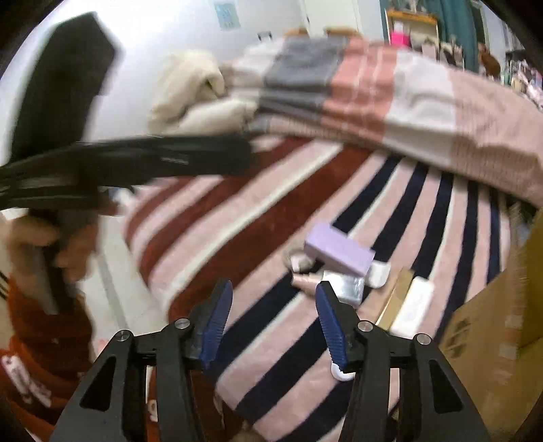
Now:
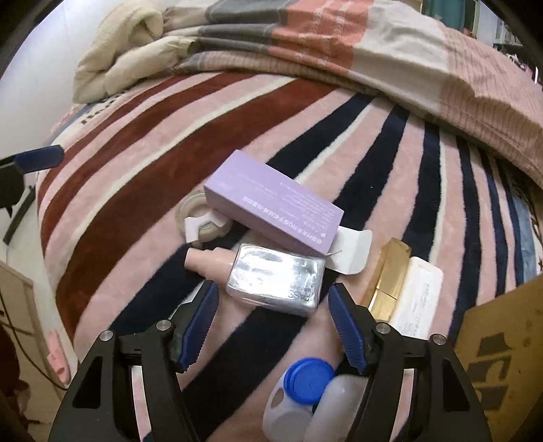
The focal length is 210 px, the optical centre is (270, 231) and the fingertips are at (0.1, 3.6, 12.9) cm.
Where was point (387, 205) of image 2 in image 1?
[403, 247]
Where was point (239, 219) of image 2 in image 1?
[319, 258]
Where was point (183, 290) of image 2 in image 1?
[287, 298]
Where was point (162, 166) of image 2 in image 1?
[264, 222]
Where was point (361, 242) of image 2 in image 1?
[384, 269]
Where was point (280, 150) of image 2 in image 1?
[339, 215]
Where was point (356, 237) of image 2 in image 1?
[382, 267]
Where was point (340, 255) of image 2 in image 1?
[373, 276]
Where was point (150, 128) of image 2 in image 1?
[239, 186]
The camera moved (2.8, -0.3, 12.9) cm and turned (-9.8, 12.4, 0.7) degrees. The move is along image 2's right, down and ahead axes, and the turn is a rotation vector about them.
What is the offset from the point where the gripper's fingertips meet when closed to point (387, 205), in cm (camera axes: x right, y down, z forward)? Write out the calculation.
In image 1: (403, 247)
Lens distortion: too large to triangulate
Estimated depth ≈ 16.4 cm
Right of the camera ≈ 10.4 cm
Down from the camera ≈ -2.3 cm
From the fingertips = (right, down, depth) - fingertips = (10.4, -2.3, 16.4) - (0.1, 3.6, 12.9) = (10.3, -5.9, 3.5) cm
Between the fingers? no
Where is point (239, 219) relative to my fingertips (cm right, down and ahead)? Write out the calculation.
In image 1: (319, 258)
Lens distortion: too large to triangulate
Estimated depth ≈ 13.7 cm
Right of the camera = (x - centre x) × depth / focal length = (239 - 270) × 13.7 / 210 = -2.0 cm
Down from the camera = (y - centre y) × depth / focal length = (219 - 231) × 13.7 / 210 = -0.8 cm
From the fingertips = (right, down, depth) - fingertips = (-2.0, -0.8, 13.7) - (0.1, 3.6, 12.9) = (-2.1, -4.4, 0.8) cm
Between the fingers? no
